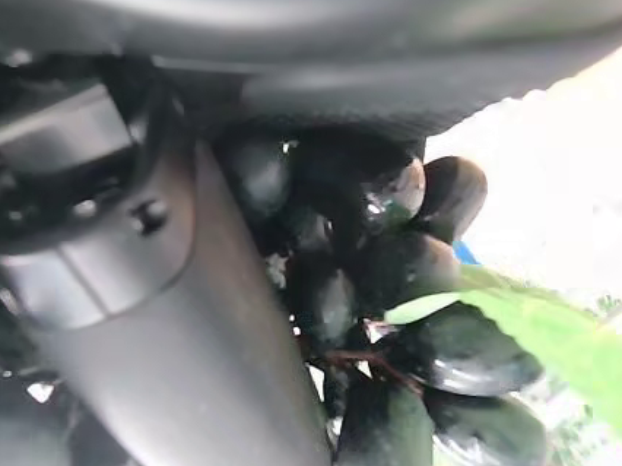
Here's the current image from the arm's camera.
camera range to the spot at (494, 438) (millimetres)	102
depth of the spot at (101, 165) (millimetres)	55
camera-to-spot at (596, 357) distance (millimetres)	107
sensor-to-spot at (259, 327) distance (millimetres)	74
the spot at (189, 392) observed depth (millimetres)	68
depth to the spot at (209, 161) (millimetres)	65
